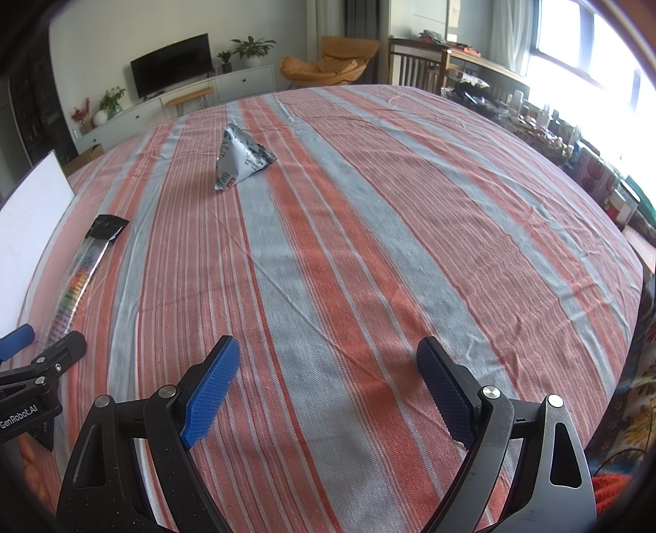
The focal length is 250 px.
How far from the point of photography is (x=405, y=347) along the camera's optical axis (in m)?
0.115

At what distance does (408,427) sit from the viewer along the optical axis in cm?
9.1

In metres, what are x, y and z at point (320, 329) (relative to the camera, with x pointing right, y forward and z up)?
(-0.002, 0.123, -0.029)

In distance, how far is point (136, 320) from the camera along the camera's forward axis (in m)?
0.125

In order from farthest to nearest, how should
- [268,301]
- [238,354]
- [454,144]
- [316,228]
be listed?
[454,144] > [316,228] > [268,301] > [238,354]

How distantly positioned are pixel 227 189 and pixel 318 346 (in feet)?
0.530

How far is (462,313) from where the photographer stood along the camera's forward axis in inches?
4.94

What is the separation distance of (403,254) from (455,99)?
765 mm

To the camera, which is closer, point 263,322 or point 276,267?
point 263,322

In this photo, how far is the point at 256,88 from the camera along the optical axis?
2.046m

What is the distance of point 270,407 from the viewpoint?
9.9 cm

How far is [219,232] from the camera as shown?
0.169 m

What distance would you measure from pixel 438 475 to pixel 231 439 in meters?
0.093

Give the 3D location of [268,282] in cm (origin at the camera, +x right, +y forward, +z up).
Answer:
(-3.2, 14.1, -0.6)

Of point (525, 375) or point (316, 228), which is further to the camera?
point (316, 228)

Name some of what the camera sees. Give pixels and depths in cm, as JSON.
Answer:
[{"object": "desk", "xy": [410, 230], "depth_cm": 16.7}, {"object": "pointy snack", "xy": [242, 164], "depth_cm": 19.7}]

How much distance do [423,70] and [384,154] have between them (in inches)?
78.88

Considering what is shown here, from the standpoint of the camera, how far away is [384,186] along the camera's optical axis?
0.199m
